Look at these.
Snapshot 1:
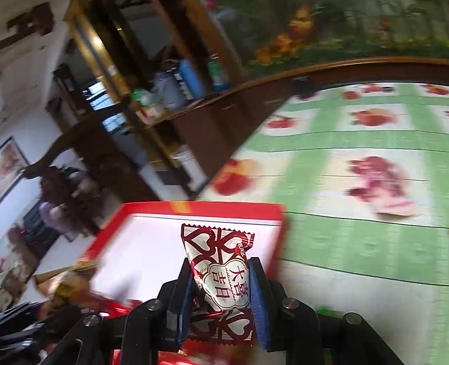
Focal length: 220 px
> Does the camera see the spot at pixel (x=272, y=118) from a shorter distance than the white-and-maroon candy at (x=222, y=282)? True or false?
False.
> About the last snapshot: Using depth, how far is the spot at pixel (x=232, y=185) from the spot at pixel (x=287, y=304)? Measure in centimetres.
25.0 cm.
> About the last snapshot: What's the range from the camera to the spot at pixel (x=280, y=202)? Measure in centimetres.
24.7 cm.
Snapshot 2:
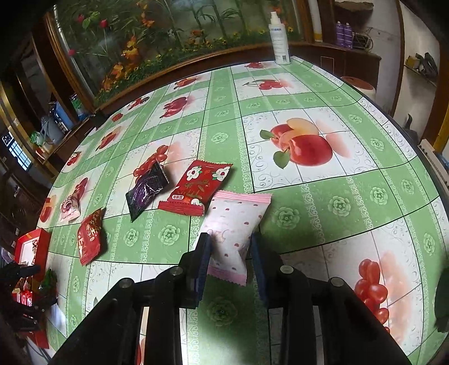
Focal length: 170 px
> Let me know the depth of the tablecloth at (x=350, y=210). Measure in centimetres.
11.9 cm.
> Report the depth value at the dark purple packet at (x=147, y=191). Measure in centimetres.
17.1 cm.
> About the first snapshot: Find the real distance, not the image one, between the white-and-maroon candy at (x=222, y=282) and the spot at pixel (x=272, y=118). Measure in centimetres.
44.6 cm.
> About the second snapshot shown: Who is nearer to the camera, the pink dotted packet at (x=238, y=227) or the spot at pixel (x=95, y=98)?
The pink dotted packet at (x=238, y=227).
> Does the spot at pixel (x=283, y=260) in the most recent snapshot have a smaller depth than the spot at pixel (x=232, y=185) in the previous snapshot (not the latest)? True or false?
True.
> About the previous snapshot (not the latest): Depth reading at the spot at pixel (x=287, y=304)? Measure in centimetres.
7.4 cm.
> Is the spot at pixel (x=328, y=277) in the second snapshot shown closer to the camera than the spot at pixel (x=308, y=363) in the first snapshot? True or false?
False.
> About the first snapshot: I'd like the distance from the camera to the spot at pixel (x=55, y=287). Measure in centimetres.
13.2 cm.
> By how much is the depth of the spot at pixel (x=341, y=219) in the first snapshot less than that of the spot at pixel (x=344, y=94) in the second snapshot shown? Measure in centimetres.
3.1 cm.
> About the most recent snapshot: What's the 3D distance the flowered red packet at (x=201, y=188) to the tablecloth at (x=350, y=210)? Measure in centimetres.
13.3 cm.
